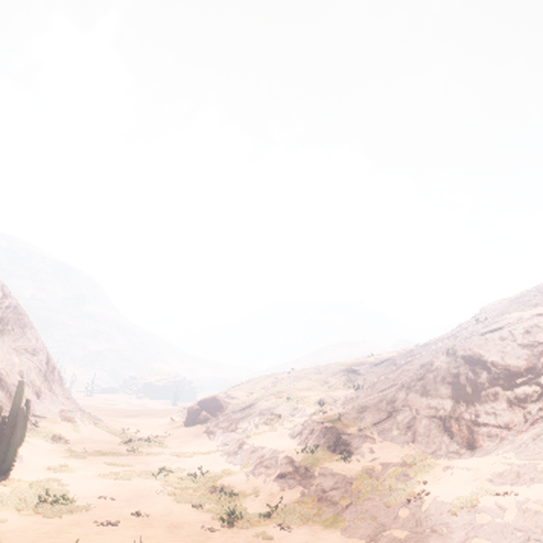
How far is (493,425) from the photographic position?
24100 millimetres

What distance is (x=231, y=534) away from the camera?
17719 millimetres

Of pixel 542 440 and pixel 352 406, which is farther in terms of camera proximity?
pixel 352 406

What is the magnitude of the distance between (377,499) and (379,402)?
1085 centimetres

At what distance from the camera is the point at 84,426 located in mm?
37579

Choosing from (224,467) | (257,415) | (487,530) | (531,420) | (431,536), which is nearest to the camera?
(487,530)

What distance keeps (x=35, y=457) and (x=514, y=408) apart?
971 inches

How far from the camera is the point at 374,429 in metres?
27.0

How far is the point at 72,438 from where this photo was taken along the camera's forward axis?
112ft

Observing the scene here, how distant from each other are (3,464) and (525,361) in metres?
24.9

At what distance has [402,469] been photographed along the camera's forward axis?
20777 mm

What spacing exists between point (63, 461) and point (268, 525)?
13770mm

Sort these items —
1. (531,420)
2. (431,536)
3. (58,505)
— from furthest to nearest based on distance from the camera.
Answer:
(531,420) > (58,505) > (431,536)

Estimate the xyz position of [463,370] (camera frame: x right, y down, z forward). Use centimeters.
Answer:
(1045, 528, 2756)

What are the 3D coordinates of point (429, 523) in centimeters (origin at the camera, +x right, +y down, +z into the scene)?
(500, 794, 1642)

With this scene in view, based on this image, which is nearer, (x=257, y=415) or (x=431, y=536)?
(x=431, y=536)

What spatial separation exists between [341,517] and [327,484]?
8.58 feet

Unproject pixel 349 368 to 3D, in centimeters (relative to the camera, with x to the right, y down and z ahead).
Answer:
(774, 961, 5048)

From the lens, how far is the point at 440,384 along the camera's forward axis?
27.7m

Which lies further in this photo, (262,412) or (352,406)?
(262,412)

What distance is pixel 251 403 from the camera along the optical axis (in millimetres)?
43430

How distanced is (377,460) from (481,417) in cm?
596

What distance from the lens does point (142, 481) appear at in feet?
80.0
